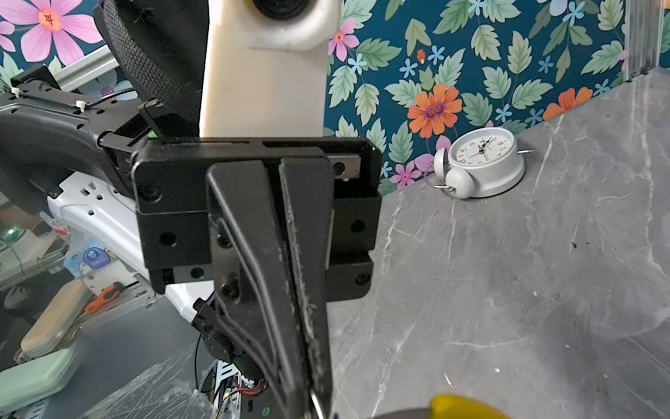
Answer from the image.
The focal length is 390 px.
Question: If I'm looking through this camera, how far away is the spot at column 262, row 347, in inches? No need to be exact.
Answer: 5 in

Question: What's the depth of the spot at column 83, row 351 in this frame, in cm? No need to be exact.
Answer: 71 cm

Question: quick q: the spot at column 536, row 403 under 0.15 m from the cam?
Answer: no

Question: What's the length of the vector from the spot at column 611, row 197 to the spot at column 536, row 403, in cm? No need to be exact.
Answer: 30 cm

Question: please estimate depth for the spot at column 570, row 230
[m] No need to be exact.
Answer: 0.51 m

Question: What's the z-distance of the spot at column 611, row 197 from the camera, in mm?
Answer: 520 mm

